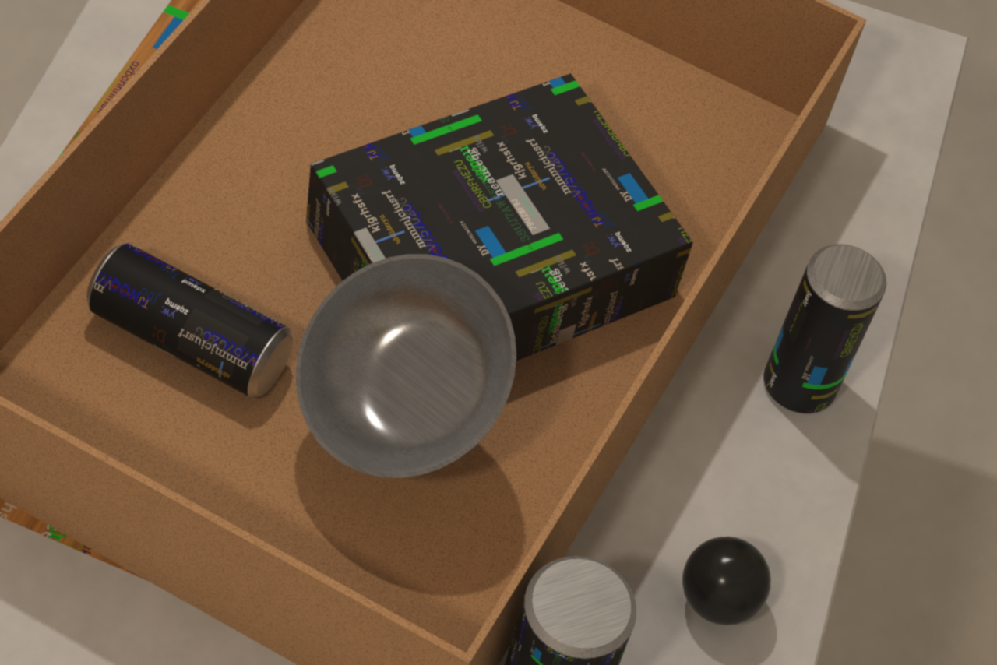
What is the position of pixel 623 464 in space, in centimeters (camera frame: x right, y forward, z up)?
(8.5, 142.6, -8.9)

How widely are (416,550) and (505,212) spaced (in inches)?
9.64

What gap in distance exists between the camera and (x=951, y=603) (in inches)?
83.02

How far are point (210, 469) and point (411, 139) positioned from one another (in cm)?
27.4

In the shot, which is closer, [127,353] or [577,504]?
[577,504]

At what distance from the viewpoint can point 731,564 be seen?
52.23 inches

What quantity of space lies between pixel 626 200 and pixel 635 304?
0.245ft

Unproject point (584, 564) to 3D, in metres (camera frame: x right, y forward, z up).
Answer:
(0.051, 1.238, -0.136)

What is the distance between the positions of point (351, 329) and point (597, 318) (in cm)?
19.0

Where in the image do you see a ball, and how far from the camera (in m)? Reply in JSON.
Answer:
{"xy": [726, 580], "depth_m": 1.324}

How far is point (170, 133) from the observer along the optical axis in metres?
1.506

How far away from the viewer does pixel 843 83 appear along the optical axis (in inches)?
65.02

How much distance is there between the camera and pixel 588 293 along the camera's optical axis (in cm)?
143.3

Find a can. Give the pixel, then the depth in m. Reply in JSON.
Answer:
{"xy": [189, 320], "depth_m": 1.385}

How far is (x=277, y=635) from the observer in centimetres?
129.4

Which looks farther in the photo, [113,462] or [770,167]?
[770,167]

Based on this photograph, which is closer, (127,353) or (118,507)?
(118,507)

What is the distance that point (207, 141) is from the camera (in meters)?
1.535

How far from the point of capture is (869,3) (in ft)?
8.450
